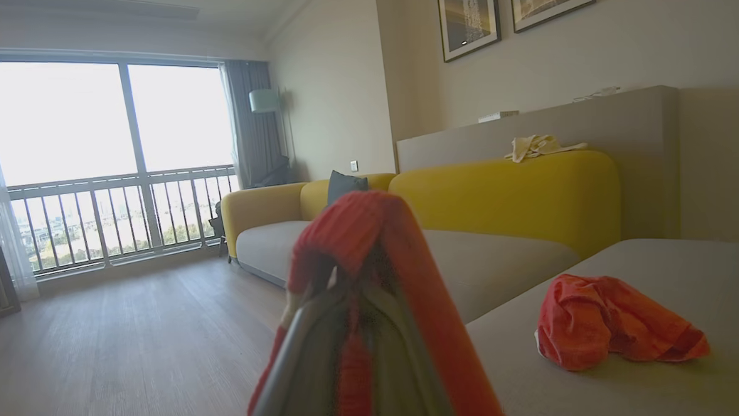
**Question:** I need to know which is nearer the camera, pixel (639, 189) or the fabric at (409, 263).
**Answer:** The fabric at (409, 263) is closer.

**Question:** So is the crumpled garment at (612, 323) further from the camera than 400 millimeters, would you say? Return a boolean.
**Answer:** true

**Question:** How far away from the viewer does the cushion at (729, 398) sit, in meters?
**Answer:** Roughly 0.399 meters.

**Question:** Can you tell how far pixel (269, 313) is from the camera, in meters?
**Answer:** It's about 1.809 meters away.

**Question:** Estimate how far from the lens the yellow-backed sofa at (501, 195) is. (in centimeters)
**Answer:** The yellow-backed sofa at (501, 195) sits about 145.9 centimeters away.

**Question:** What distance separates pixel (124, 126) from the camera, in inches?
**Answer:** It's roughly 117.7 inches from the lens.

